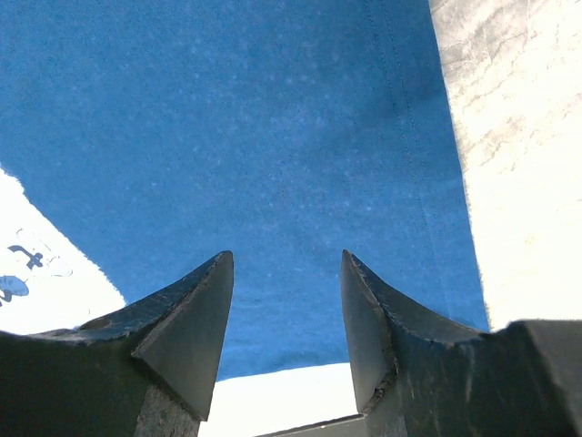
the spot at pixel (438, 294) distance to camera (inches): 10
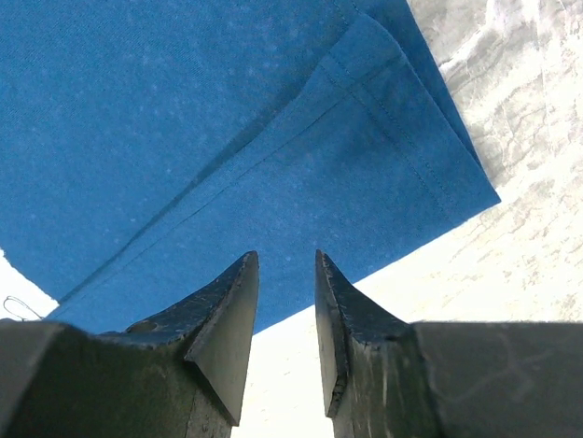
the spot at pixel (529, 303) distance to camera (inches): 9
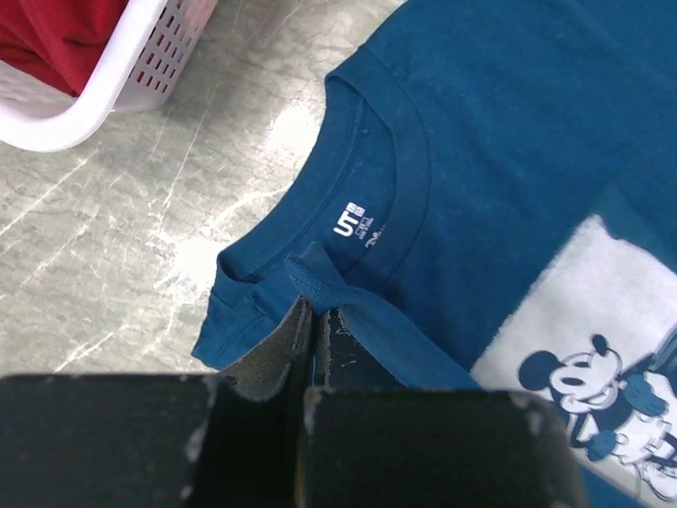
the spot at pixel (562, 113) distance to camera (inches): 10
